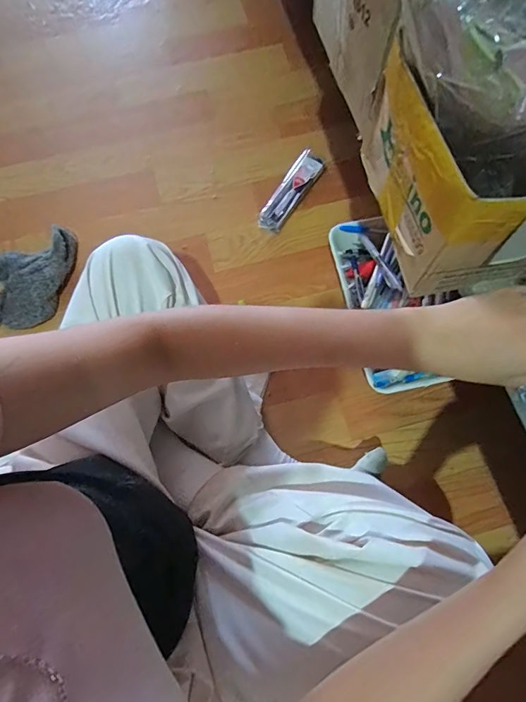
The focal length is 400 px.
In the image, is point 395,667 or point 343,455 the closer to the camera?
point 395,667

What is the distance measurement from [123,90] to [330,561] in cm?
91.2

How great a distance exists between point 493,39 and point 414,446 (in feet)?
1.658

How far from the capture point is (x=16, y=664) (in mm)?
168

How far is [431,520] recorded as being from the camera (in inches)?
16.35

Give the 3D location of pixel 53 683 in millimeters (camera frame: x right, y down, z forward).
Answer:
(-94, 148, 177)

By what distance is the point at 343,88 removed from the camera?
1.446ft

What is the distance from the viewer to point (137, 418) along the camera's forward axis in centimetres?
52.2

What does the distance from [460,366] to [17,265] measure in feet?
2.253

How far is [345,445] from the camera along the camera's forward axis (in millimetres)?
603

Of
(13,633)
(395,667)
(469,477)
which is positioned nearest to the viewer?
(13,633)

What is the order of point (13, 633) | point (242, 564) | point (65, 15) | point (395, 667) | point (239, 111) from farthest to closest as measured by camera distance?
point (65, 15), point (239, 111), point (242, 564), point (395, 667), point (13, 633)

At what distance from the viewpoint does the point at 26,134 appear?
76.7 cm

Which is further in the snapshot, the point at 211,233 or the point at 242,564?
the point at 211,233

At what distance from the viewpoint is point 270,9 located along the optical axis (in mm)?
841

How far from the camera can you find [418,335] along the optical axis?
0.931 ft

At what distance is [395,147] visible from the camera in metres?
0.344

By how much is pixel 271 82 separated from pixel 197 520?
0.824 metres

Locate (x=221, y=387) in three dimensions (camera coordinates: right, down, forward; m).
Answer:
(-0.055, 0.048, 0.522)

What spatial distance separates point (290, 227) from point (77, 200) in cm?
39.7

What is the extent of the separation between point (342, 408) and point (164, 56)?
798 millimetres

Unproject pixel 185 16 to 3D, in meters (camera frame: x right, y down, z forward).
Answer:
(-0.169, -0.723, 0.858)

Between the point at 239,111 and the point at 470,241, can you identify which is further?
the point at 239,111
